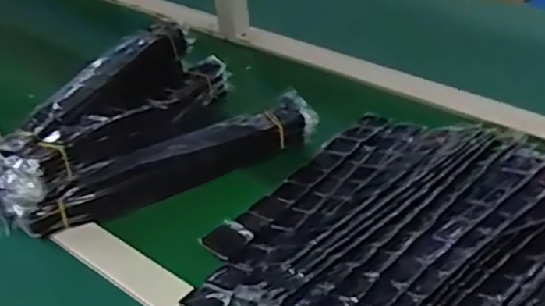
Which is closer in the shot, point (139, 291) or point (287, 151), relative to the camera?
point (139, 291)

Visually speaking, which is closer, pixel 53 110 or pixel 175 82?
pixel 53 110

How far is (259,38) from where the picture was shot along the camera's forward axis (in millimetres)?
1017

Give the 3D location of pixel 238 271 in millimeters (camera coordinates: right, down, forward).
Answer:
(-33, 115, 601)

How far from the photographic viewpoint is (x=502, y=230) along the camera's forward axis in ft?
1.82

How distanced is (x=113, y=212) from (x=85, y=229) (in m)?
0.03

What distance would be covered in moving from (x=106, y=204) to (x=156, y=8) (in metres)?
0.57

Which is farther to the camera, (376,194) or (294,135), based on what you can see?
(294,135)

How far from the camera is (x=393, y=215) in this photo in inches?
23.16

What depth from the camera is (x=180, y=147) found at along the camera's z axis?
2.293 ft

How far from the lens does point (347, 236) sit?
1.884 feet

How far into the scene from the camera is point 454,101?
2.648 ft

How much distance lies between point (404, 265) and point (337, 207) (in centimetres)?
13.9

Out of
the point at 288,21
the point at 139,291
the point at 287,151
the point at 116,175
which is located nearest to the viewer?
the point at 139,291

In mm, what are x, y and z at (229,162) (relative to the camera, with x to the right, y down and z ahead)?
(-51, 12, 729)

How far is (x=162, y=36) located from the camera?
0.86 m

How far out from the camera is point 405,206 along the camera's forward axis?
0.60 m

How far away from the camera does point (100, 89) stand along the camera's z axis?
29.49 inches

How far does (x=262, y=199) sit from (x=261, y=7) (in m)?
0.68

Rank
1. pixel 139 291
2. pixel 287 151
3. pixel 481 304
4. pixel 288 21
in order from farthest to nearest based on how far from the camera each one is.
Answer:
pixel 288 21
pixel 287 151
pixel 139 291
pixel 481 304

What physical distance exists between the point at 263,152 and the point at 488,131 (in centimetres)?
26.2

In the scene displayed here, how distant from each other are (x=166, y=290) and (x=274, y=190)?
0.582 feet

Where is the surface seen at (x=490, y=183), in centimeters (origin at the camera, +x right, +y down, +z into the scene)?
(21.7, 3.0, 60.9)
